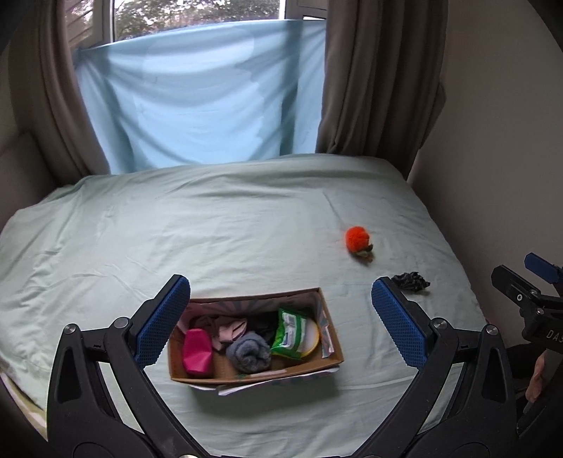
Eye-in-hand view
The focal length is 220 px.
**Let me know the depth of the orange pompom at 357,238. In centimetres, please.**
56.6cm

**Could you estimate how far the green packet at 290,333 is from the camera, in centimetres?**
38.5cm

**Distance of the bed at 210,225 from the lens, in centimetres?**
64.1cm

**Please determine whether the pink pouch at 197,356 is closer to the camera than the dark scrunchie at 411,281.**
yes

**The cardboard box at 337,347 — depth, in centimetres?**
34.1cm

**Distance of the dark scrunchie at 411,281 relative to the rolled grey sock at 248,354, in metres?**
0.448m

